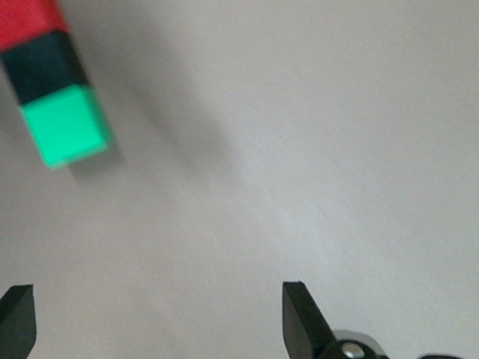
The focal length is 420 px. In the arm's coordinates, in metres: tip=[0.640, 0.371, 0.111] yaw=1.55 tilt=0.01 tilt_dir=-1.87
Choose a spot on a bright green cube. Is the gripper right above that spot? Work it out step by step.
Bright green cube: pixel (66, 121)
Going straight down, the gripper lands at: (169, 209)
Gap right in the picture ≈ -0.054 m
Gap up in the picture ≈ 0.061 m
Picture right, in the arm's axes = (cos(yaw), sin(yaw)) = (cos(1.55), sin(1.55)) = (0.021, 1.000)
Picture up, in the arm's axes = (-sin(yaw), cos(yaw)) = (-1.000, 0.021)
Move = gap right * picture right + gap up * picture up = -0.054 * (0.021, 1.000) + 0.061 * (-1.000, 0.021) = (-0.062, -0.053) m
Target = tip + move = (0.640, 0.371) + (-0.062, -0.053) = (0.578, 0.318) m
Distance to move = sqrt((-0.062)^2 + (-0.053)^2) = 0.082 m
Lined up (within 0.02 m)? 0.082 >= 0.02, so no
